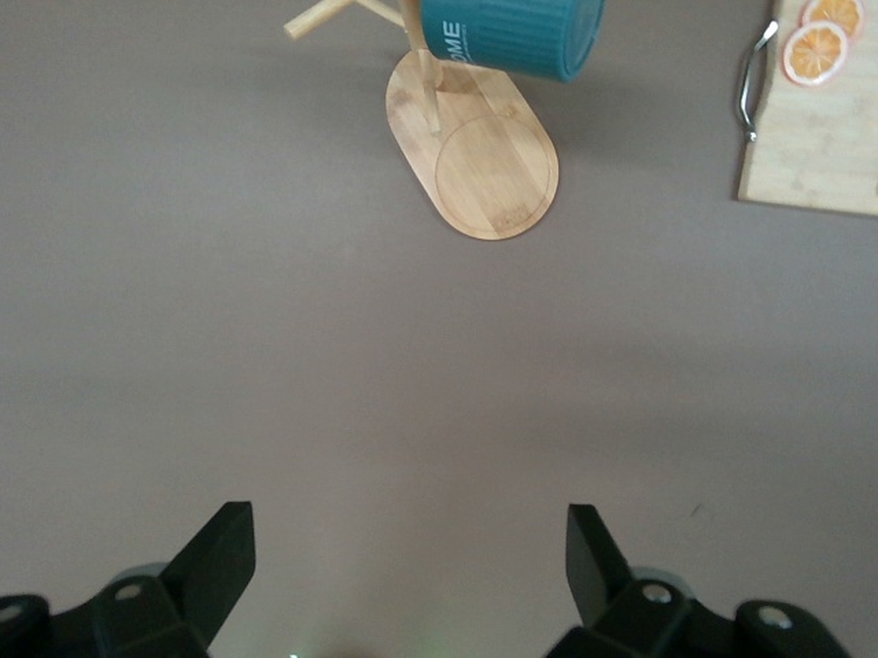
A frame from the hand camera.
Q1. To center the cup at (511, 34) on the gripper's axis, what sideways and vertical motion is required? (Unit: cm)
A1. Move 5.2 cm to the right and 23.3 cm up.

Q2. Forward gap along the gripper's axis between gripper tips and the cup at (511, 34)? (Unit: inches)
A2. It's 7.2 in.

